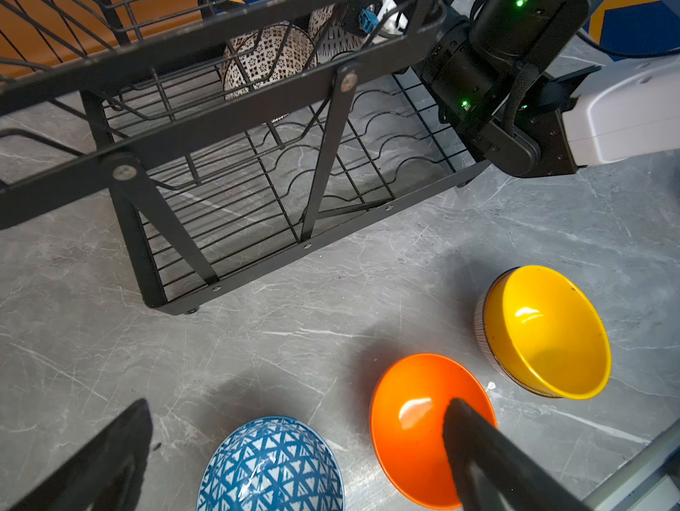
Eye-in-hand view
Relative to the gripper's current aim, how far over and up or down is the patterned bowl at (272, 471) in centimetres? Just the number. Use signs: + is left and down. [+3, +22]
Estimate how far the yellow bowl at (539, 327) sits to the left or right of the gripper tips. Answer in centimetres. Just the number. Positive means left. -25
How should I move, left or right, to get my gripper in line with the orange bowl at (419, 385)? right
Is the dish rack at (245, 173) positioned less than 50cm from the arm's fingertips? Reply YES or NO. YES
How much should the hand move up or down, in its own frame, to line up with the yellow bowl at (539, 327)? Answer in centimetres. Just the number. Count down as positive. +13
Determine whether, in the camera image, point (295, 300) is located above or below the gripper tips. above
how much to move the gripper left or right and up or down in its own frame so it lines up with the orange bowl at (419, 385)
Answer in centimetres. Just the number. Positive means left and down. [-12, +16]
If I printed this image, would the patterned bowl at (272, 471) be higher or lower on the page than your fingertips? lower
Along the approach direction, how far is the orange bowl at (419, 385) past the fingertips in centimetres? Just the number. 14
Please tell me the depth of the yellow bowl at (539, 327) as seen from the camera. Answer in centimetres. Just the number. 31
